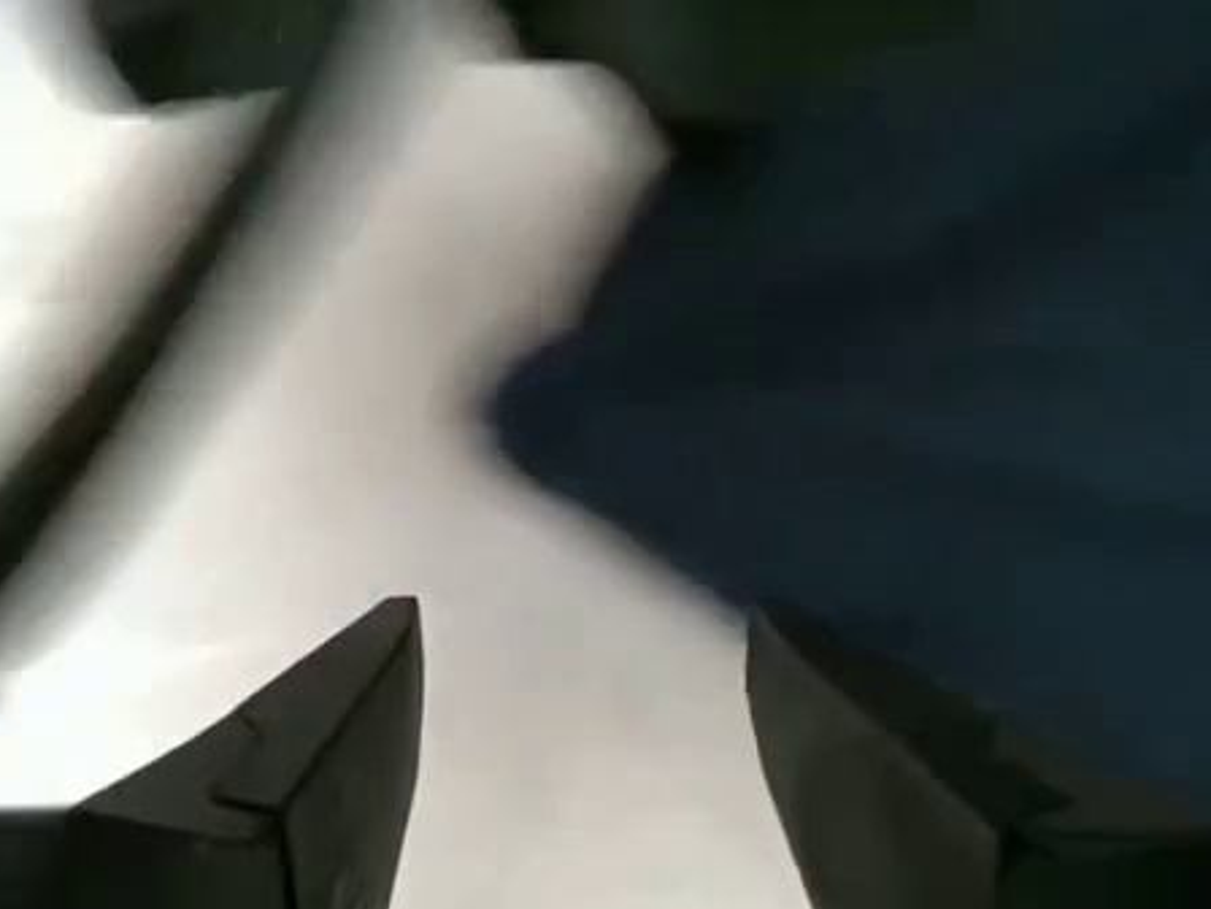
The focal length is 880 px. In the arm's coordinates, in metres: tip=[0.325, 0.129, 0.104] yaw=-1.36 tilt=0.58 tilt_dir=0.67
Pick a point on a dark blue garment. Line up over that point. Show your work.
Dark blue garment: at (950, 382)
Going straight down, the gripper lands at: (668, 634)
Gap right in the picture ~ 0.063 m
Gap up in the picture ~ 0.055 m
Picture right, in the arm's axes = (cos(yaw), sin(yaw)) = (cos(-1.36), sin(-1.36)) = (0.209, -0.978)
Picture up, in the arm's axes = (-sin(yaw), cos(yaw)) = (0.978, 0.209)
Move = gap right * picture right + gap up * picture up = 0.063 * (0.209, -0.978) + 0.055 * (0.978, 0.209) = (0.067, -0.050) m
Target = tip + move = (0.325, 0.129) + (0.067, -0.050) = (0.392, 0.079) m
Distance to move = sqrt(0.067**2 + (-0.050)**2) = 0.084 m
Lined up before moving (within 0.02 m)? 0.084 >= 0.02, so no
